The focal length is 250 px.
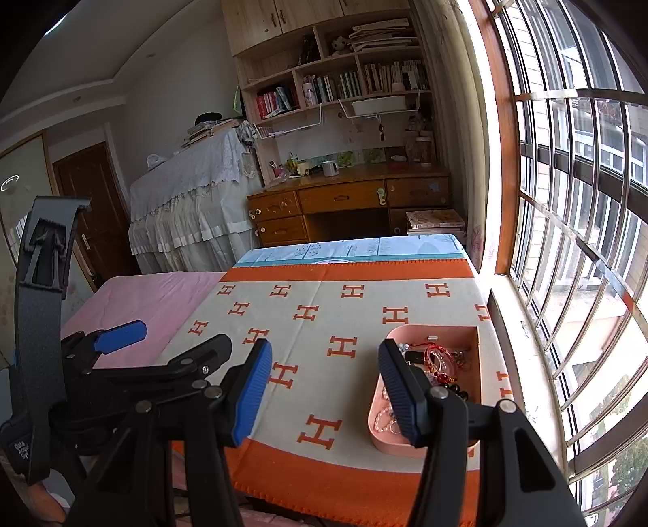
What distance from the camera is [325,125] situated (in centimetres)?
154.0

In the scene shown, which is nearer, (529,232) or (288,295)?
(288,295)

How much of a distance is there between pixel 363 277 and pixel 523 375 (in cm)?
61.3

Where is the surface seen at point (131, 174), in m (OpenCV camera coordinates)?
(-2.385, -1.292, 2.163)

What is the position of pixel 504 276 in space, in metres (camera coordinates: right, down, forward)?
(0.842, -0.014, 0.945)

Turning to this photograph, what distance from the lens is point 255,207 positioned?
1.472 meters

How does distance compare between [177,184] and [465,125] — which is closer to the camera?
[465,125]

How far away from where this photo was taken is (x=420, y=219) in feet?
3.288

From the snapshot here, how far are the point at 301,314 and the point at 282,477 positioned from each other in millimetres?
313

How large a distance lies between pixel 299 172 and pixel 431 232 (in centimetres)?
106.3

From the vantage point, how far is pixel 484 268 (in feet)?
2.614

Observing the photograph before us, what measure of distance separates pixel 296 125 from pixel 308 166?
1.064 ft

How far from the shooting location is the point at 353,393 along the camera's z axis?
0.317 m

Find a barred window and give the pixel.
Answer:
(587, 243)

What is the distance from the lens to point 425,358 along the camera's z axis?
294 mm

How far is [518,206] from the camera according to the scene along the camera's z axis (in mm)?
756

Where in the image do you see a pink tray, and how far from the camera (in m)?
[474,337], 0.302 m

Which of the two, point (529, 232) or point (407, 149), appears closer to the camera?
point (529, 232)

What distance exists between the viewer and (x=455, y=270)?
19.48 inches
